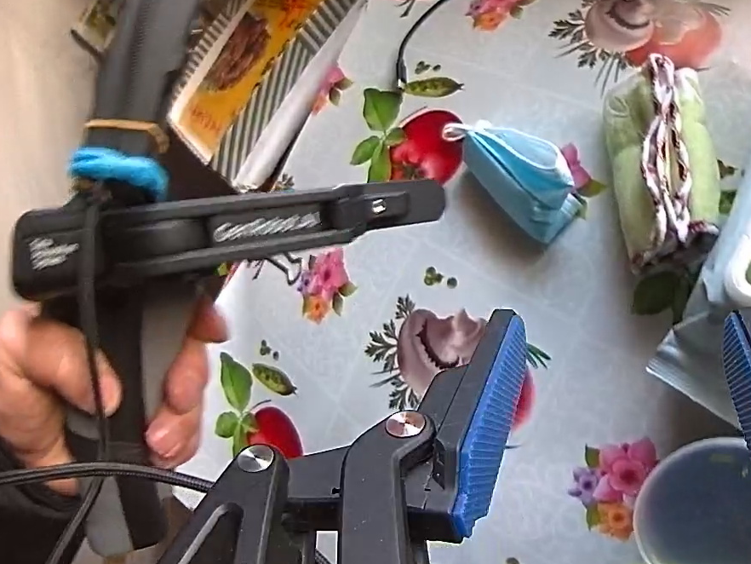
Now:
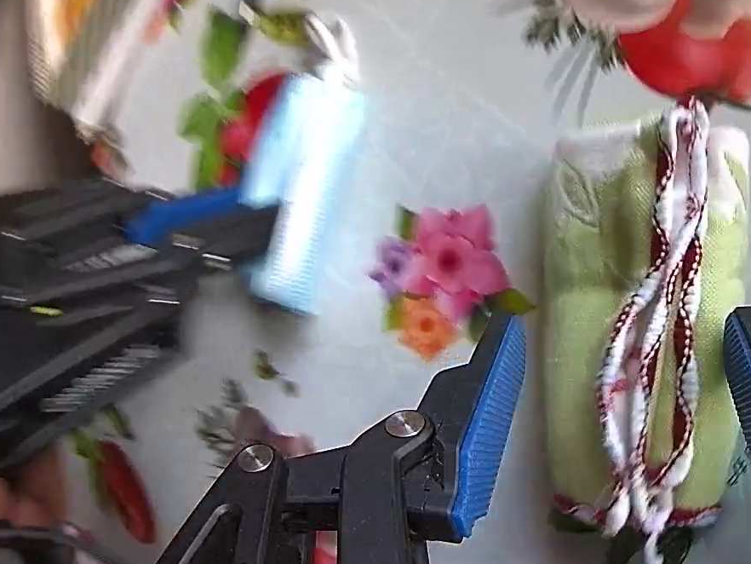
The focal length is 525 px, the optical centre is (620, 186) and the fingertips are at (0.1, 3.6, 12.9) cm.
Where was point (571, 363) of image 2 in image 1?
[628, 180]
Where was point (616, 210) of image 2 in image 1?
[636, 105]
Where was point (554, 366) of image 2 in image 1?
[620, 187]
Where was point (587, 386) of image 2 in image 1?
[637, 183]
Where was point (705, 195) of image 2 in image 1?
[673, 84]
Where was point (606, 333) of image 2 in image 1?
[641, 155]
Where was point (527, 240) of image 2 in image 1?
[598, 153]
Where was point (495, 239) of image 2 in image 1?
[579, 158]
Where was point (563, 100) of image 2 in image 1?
[604, 87]
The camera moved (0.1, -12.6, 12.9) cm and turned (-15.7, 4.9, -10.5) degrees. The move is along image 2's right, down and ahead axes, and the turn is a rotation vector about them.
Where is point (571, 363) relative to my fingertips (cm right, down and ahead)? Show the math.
Match in image 1: (628, 180)
Lens distortion: small
Without the rotation = (628, 180) rotated by (15.7, -4.9, 10.5) degrees = (597, 30)
Parallax in y = 30 − 363 = -333 px
Pixels from centre = 30 − 186 = -156 px
Depth = (focal length × move down − pixels from centre × move ahead) ÷ parallax = (525 × (-12.6) − (-156) × 12.9) ÷ (-333) = (-6615 − (-2012.4)) ÷ (-333) = -4602.6 ÷ (-333) = 13.8 cm
Right of the camera ≈ -1.3 cm
Down from the camera ≈ 4.9 cm
Offset = (right, down, depth) − fingertips = (-1.3, 4.9, 13.8) − (0.1, 3.6, 12.9) = (-1.4, 1.3, 0.9) cm
If I closed now, would that point be between the fingertips? maybe
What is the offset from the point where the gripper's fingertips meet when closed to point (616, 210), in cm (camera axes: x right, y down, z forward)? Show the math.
Match in image 1: (636, 105)
Lens distortion: small
Without the rotation = (636, 105) rotated by (15.7, -4.9, 10.5) degrees = (620, -52)
Parallax in y = -52 − 210 = -262 px
Pixels from centre = -52 − 186 = -238 px
Depth = (focal length × move down − pixels from centre × move ahead) ÷ parallax = (525 × (-12.6) − (-238) × 12.9) ÷ (-262) = (-6615 − (-3070.2)) ÷ (-262) = -3544.8 ÷ (-262) = 13.5 cm
Right of the camera = (x − centre x) × depth ÷ focal length = (616 − 620) × 13.5 ÷ 525 = -0.1 cm
Down from the camera = (y − centre y) × depth ÷ focal length = (210 − 186) × 13.5 ÷ 525 = 0.6 cm
Offset = (right, down, depth) − fingertips = (-0.1, 0.6, 13.5) − (0.1, 3.6, 12.9) = (-0.2, -3.0, 0.6) cm
If I closed now, would that point be between the fingertips? no
